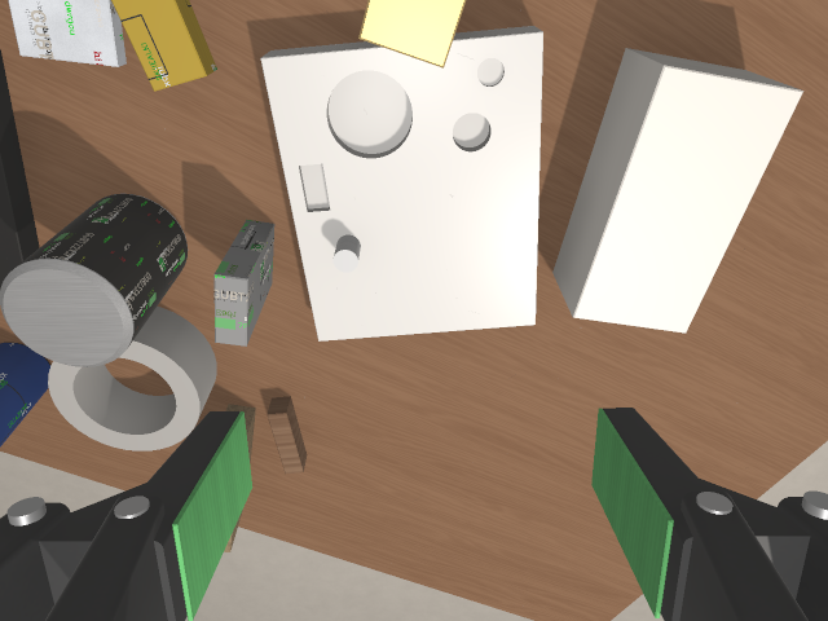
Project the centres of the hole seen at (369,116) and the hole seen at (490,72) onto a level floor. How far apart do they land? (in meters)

0.076 metres

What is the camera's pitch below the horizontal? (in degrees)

59°

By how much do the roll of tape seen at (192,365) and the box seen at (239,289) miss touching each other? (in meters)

0.063 metres

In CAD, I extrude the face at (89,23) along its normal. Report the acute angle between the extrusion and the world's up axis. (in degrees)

0°

